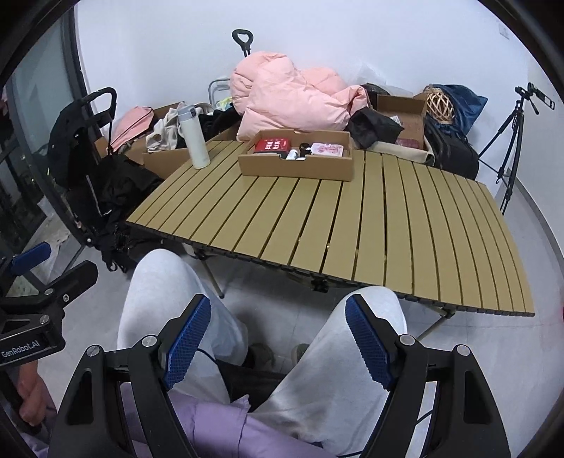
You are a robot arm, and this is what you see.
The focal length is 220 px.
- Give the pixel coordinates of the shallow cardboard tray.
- [296, 169]
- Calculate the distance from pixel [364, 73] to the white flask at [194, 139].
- Just about 919 mm.
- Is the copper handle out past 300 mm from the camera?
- I can't answer that: there isn't a copper handle in the photo.
